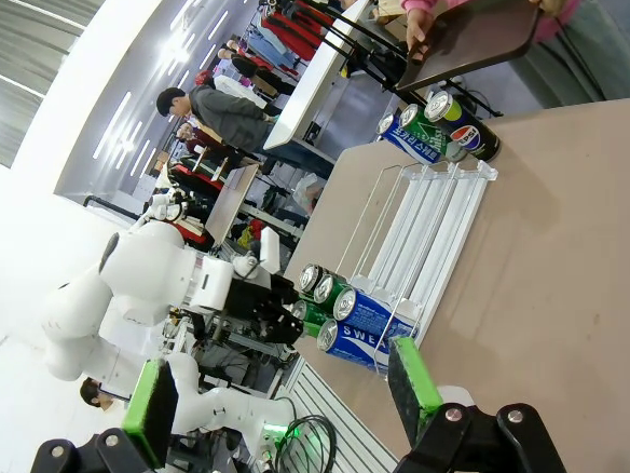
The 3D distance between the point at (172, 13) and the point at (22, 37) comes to 7 ft.
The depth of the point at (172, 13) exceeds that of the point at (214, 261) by 13 ft.
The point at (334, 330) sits 2 ft from the camera.
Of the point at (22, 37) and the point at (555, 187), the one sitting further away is the point at (22, 37).
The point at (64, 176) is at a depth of 13 ft.
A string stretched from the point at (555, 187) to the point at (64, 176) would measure 16 ft.
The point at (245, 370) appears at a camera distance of 11 ft.
